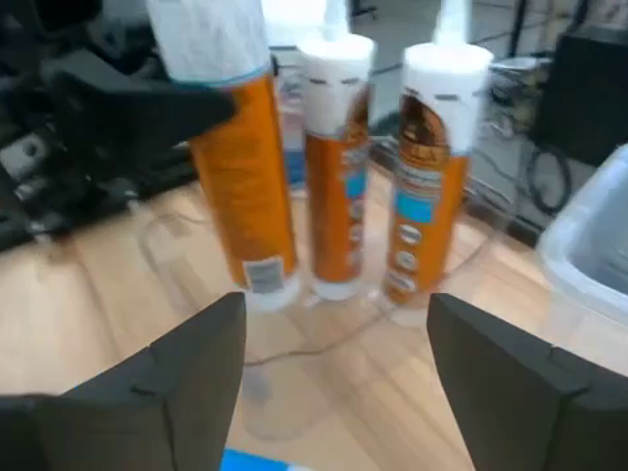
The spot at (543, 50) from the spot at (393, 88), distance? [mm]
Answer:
1160 millimetres
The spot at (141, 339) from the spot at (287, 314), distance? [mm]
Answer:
131 millimetres
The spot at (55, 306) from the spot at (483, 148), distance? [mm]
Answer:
2327 millimetres
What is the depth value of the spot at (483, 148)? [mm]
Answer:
2338 millimetres
